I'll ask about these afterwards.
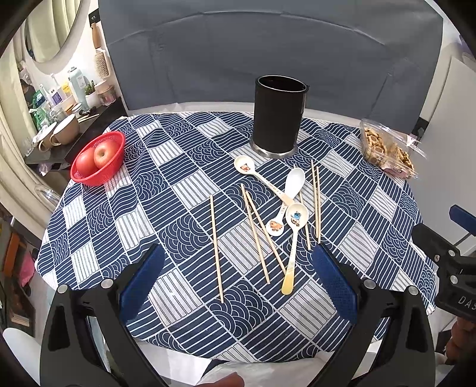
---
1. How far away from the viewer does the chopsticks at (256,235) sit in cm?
29.0
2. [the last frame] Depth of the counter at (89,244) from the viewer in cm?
27.3
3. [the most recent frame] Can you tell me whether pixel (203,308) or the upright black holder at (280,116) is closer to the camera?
pixel (203,308)
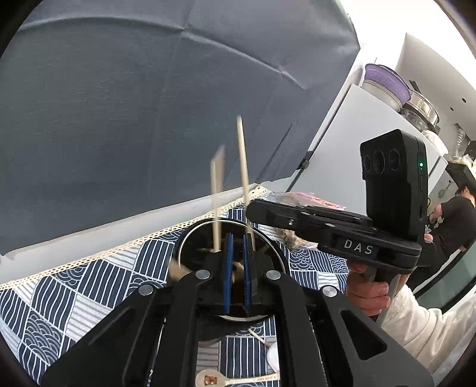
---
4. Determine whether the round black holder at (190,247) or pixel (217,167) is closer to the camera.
round black holder at (190,247)
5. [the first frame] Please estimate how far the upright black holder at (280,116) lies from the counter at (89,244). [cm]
45.8
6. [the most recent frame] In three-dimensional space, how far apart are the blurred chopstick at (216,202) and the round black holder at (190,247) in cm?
26.7
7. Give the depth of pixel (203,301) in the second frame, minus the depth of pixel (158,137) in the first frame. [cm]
-39.0
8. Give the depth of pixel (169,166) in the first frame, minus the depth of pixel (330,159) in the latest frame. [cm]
-28.3
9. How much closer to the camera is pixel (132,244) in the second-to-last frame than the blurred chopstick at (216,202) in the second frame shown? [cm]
13.7
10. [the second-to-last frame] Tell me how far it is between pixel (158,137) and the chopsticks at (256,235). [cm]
37.1
